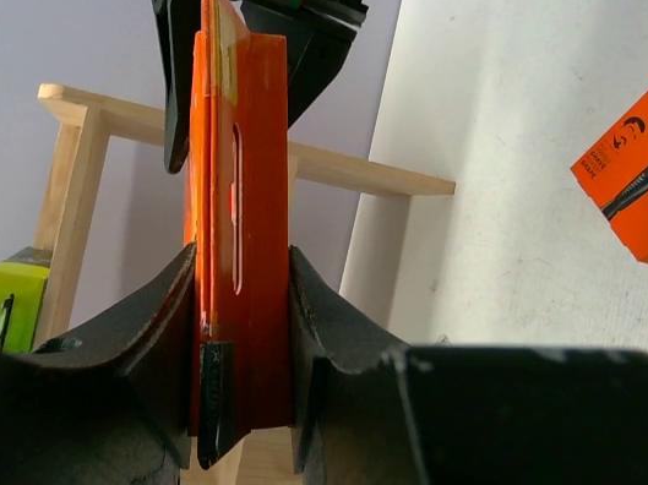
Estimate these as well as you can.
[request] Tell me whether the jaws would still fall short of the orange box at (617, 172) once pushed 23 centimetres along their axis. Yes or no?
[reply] no
